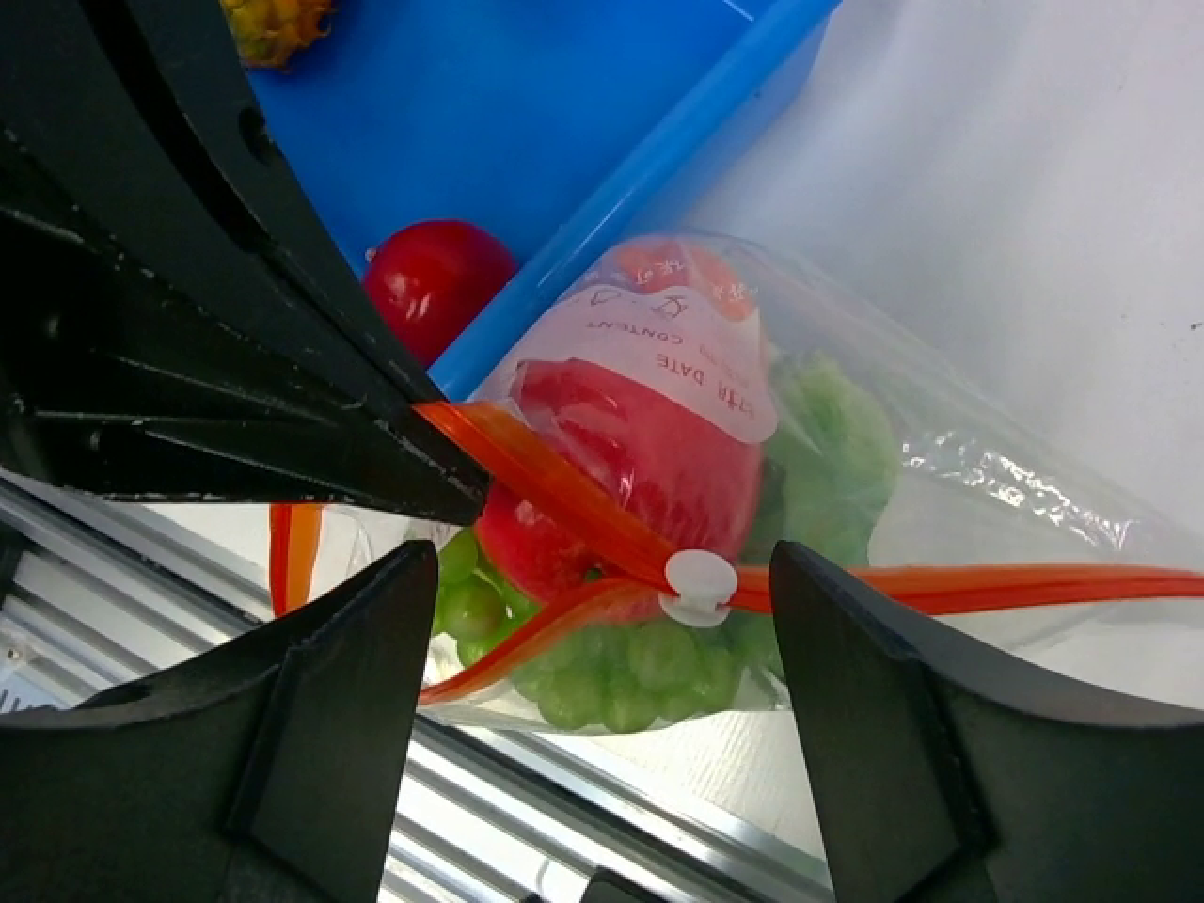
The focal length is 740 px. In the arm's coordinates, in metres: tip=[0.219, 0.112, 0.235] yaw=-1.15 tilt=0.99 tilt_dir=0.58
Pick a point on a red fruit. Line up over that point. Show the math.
Red fruit: pixel (437, 271)
Going straight down, the gripper lands at: (604, 555)
Error right in the picture: about -0.111 m
Error up in the picture: about 0.121 m
Picture right, in the arm's axes = (cos(yaw), sin(yaw)) = (cos(-1.15), sin(-1.15)) = (0.408, -0.913)
Picture up, in the arm's axes = (-sin(yaw), cos(yaw)) = (0.913, 0.408)
Move = error right * picture right + error up * picture up = -0.111 * (0.408, -0.913) + 0.121 * (0.913, 0.408) = (0.065, 0.151) m
New position = tip + move = (0.219, 0.112) + (0.065, 0.151) = (0.284, 0.263) m
Length of the move = sqrt(0.065^2 + 0.151^2) = 0.164 m
Lined up before moving (within 0.02 m)? 0.164 >= 0.02, so no
